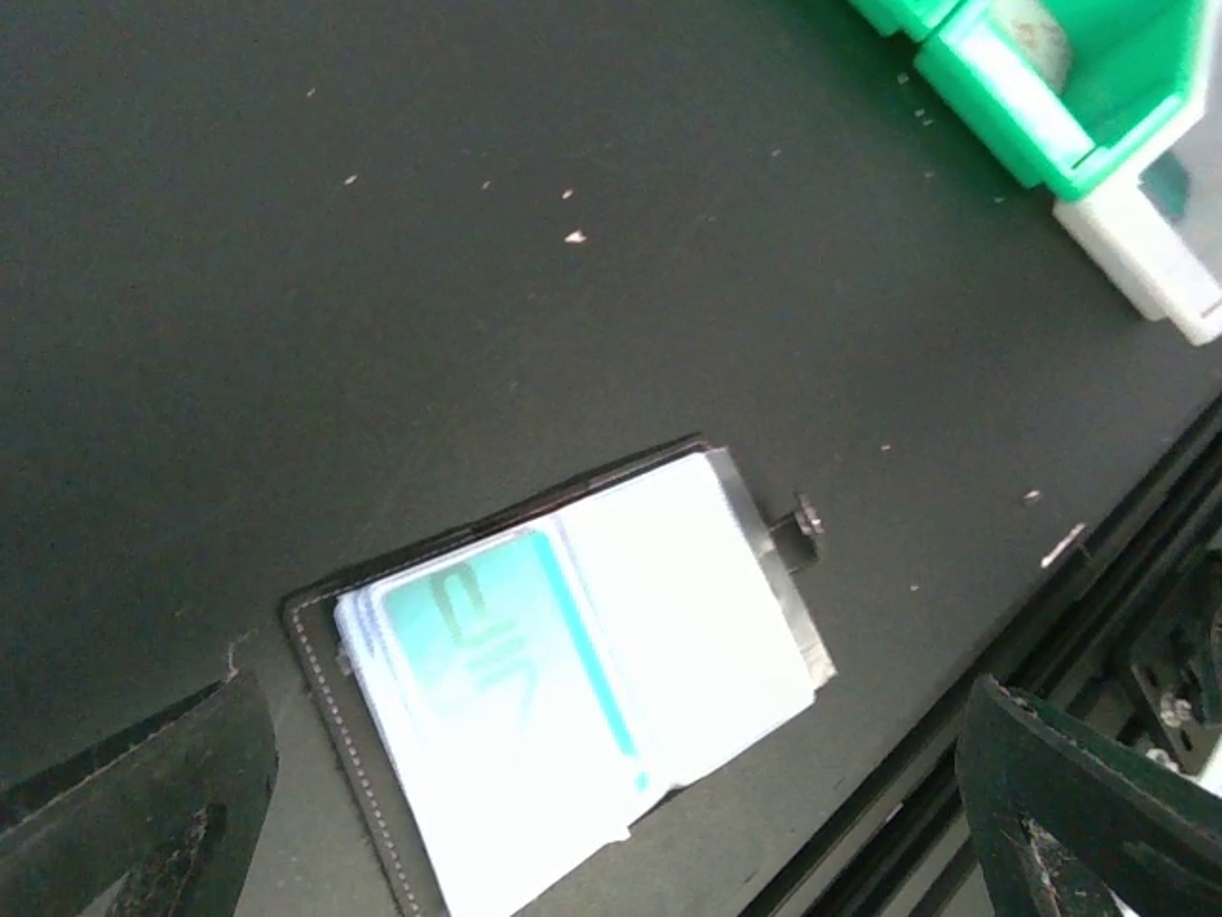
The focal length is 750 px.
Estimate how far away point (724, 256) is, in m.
0.308
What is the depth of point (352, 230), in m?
0.238
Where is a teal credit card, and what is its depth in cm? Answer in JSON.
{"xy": [510, 682], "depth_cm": 21.2}
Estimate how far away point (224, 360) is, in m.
0.211
